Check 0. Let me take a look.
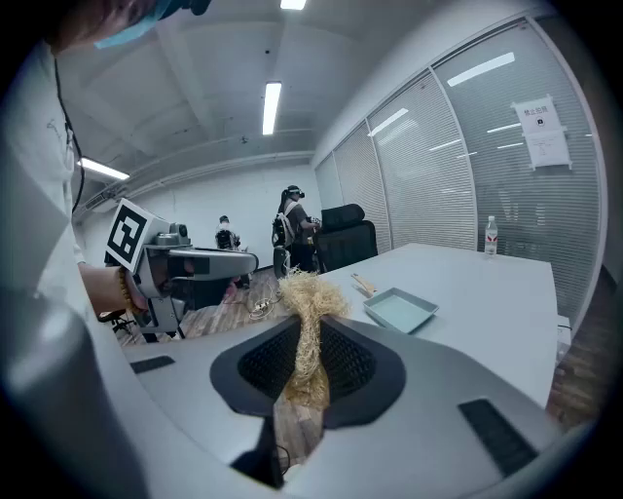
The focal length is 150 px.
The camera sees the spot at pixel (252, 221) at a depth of 2.96m.
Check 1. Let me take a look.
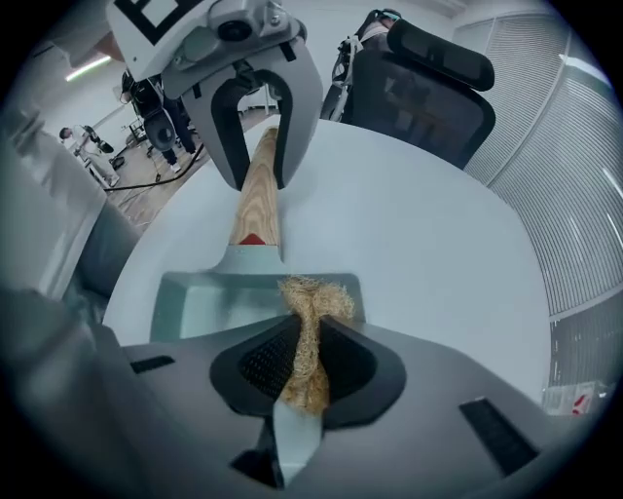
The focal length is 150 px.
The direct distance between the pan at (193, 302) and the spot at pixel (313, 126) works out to 0.18m.
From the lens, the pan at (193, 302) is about 0.11m away.
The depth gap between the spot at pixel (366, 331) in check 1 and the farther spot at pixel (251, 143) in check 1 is 0.16m.
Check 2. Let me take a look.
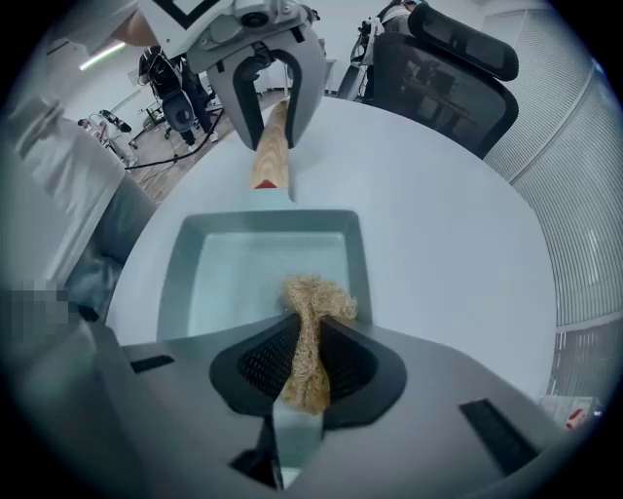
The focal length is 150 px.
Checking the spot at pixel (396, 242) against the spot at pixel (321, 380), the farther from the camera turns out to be the spot at pixel (396, 242).
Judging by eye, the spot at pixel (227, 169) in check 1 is 0.11m from the camera.
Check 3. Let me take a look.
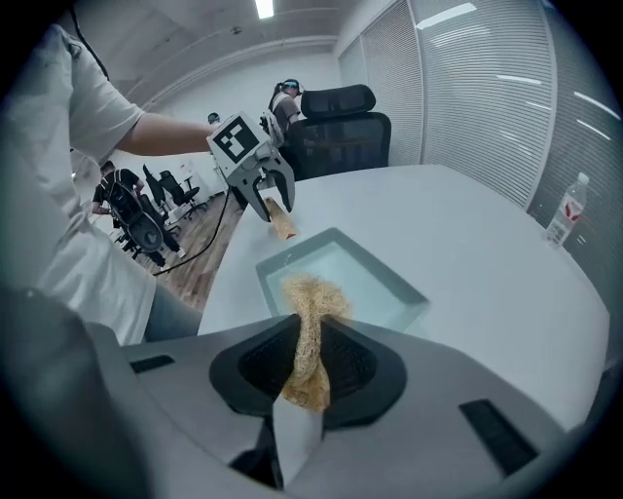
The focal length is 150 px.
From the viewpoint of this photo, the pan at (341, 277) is 0.21m away.
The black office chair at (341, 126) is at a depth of 0.51m.
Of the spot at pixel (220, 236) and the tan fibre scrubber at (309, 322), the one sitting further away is the spot at pixel (220, 236).
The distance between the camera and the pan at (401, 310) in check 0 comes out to 0.39m.
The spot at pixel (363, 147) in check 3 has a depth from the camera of 0.56m.
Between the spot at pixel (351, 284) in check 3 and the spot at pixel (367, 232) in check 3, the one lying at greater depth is the spot at pixel (367, 232) in check 3.
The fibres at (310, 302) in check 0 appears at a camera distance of 0.11m.
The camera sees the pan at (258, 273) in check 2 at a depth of 0.12m.
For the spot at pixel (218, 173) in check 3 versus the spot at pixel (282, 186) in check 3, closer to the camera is the spot at pixel (282, 186) in check 3.
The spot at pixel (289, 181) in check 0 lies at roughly 3.06m from the camera.
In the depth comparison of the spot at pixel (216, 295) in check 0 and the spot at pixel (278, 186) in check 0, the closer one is the spot at pixel (216, 295) in check 0.
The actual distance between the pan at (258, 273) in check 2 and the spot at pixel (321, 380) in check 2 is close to 0.10m.
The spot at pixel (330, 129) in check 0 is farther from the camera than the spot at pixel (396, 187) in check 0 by 0.69m.
